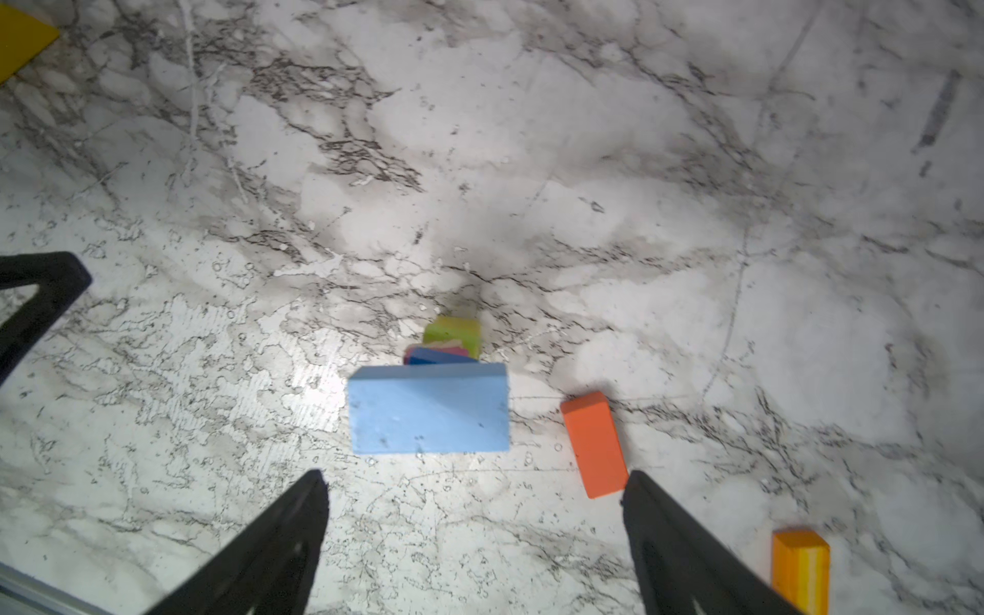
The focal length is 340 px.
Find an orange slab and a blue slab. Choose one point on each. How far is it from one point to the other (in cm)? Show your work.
Orange slab: at (586, 413), depth ≈ 22.1 cm
Blue slab: at (418, 408), depth ≈ 12.9 cm
Difference across the image ≈ 9.7 cm
Depth difference = 22.1 - 12.9 = 9.2 cm
Straight-line distance = √(difference across the image² + depth difference²) = √(9.7² + 9.2²) = 13.4 cm
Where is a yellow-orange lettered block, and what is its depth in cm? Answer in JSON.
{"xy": [801, 552], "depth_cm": 23.0}
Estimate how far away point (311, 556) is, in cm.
8.7
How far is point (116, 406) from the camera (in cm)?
24.6
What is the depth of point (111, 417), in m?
0.247
